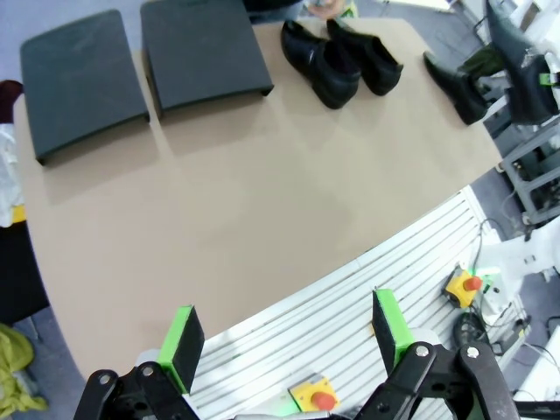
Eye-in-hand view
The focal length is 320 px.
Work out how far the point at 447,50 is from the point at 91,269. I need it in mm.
3357 millimetres
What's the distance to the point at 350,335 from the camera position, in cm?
67.5 centimetres
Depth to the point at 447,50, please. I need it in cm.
256.9 centimetres
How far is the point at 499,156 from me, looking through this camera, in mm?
836 millimetres
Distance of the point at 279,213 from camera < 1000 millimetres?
yes
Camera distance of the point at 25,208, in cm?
42.6 centimetres
